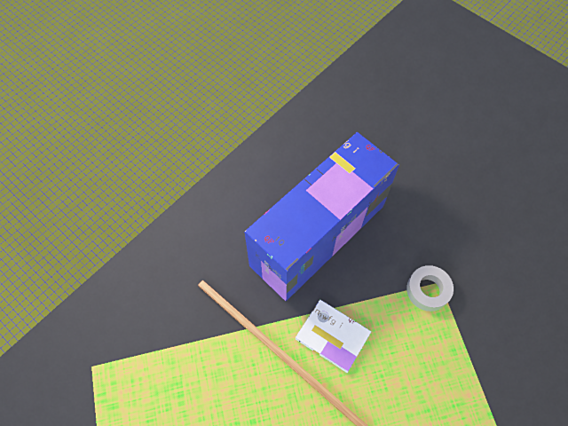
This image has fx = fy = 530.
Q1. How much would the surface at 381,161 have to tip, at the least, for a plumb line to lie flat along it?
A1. ~90°

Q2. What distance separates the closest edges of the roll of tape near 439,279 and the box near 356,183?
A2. ~10.0cm

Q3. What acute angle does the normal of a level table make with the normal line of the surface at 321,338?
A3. ~0°

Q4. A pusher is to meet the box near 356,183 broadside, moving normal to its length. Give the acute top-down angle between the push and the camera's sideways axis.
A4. ~44°

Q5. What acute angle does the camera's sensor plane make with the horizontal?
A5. ~26°

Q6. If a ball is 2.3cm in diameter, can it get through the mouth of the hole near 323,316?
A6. no

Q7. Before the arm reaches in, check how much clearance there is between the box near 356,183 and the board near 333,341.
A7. ~3.3cm

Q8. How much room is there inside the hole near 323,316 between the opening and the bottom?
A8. ~0.8cm

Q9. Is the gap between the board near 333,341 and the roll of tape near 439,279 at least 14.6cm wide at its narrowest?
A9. no

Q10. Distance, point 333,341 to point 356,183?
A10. ~21.0cm

